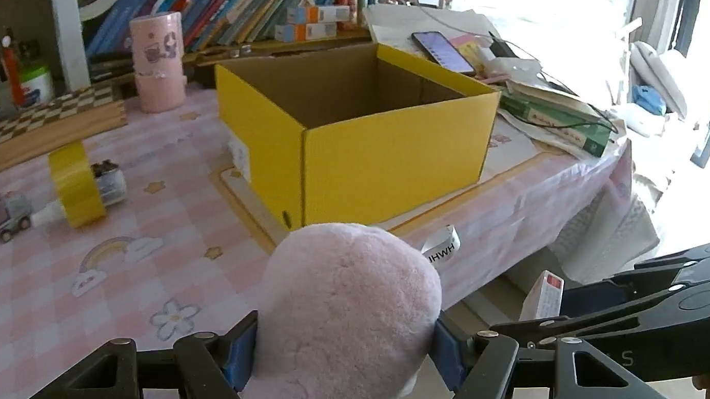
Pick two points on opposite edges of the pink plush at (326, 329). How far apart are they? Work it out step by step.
Physical size ≈ 5.8 cm
Edges: (258, 317), (427, 348)
Size in pixels = √((427 − 258)² + (348 − 317)²) = 172 px
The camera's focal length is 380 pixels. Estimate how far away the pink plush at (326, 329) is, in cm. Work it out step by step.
Distance from the camera = focal length × physical size / size in pixels = 380 × 5.8 / 172 = 12.8 cm
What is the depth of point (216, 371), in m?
0.079
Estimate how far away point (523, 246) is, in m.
0.550
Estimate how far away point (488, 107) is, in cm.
37.2
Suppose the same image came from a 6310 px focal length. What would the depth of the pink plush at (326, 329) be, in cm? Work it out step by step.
Distance from the camera = focal length × physical size / size in pixels = 6310 × 5.8 / 172 = 212.8 cm
